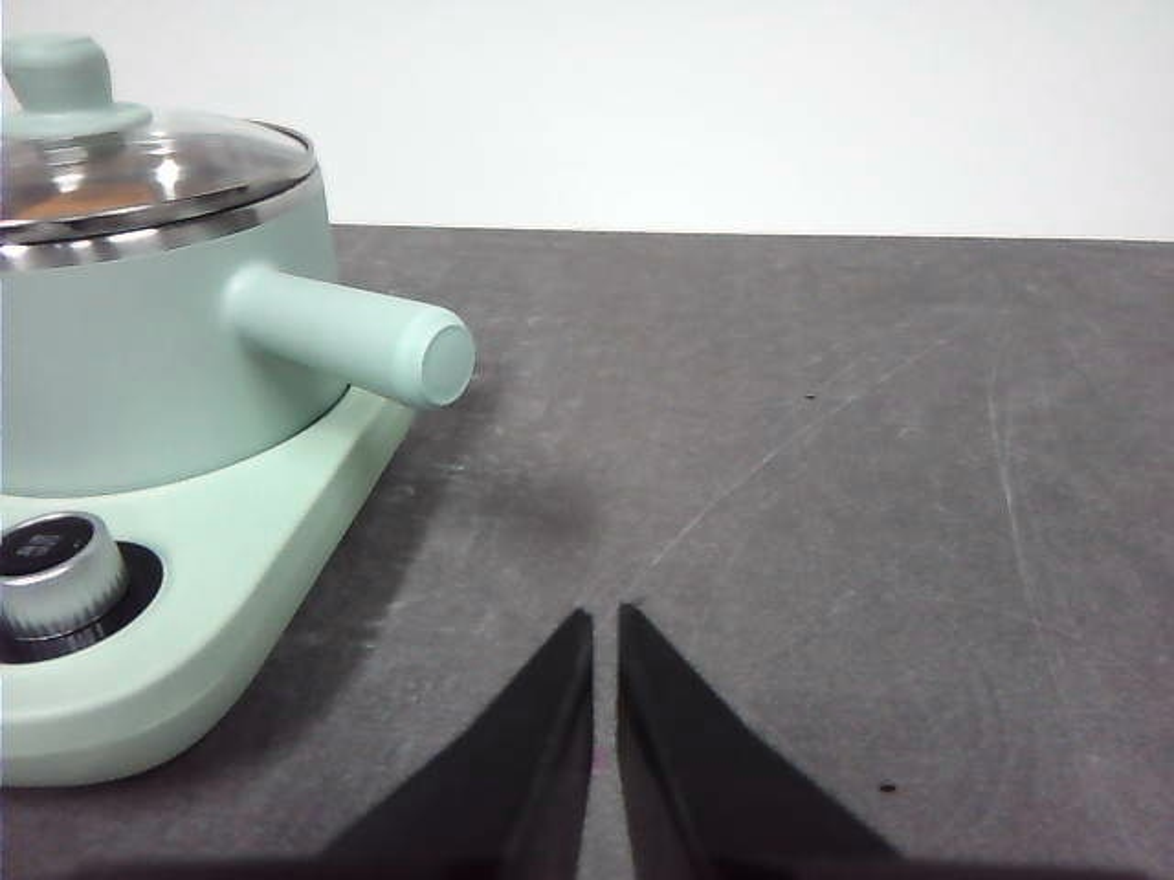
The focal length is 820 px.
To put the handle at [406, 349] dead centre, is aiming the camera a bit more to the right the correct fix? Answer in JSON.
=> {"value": "no"}
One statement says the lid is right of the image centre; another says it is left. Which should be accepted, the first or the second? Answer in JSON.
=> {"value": "the second"}
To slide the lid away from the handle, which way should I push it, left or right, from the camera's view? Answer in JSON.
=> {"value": "left"}
